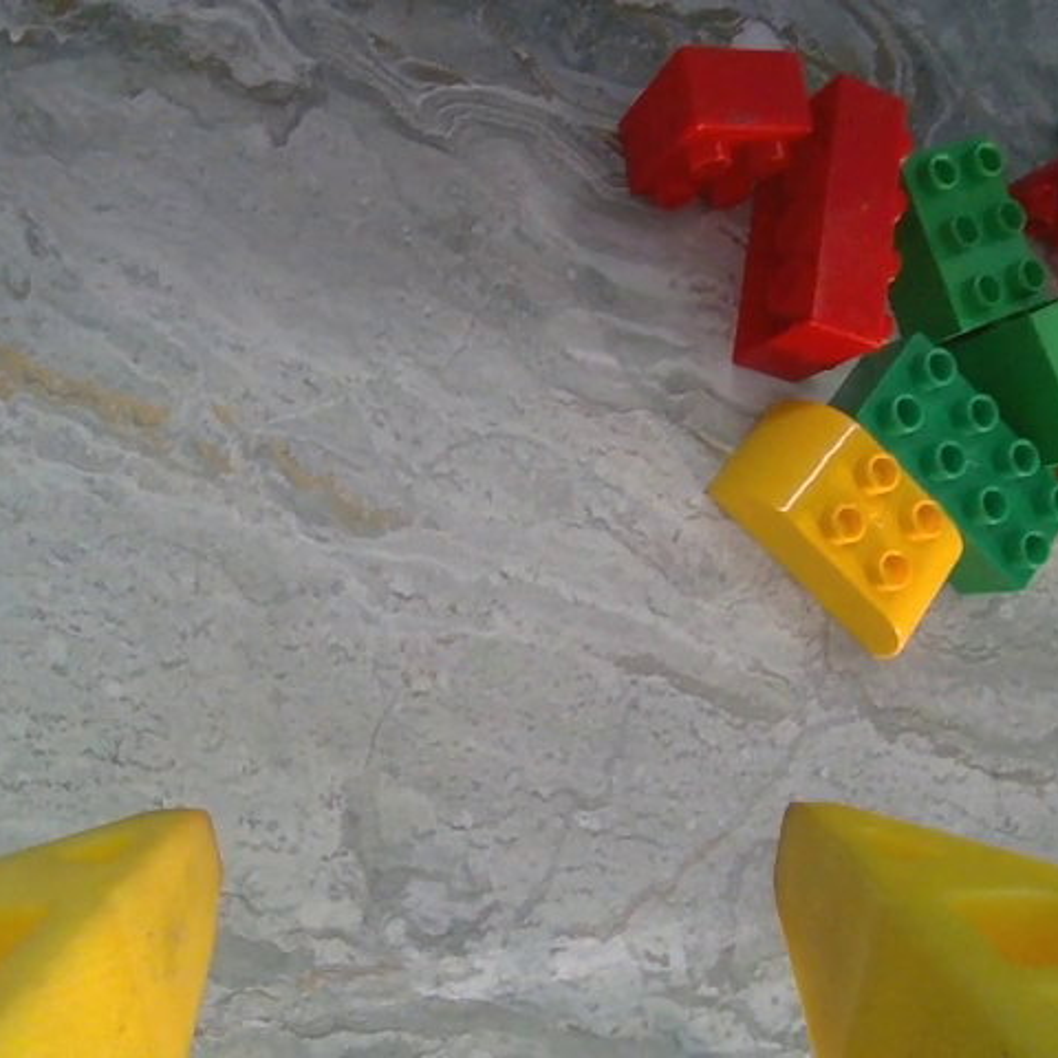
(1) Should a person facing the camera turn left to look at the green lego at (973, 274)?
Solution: Yes
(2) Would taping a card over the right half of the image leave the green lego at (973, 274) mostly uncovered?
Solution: No
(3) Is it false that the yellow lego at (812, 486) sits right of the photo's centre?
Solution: No
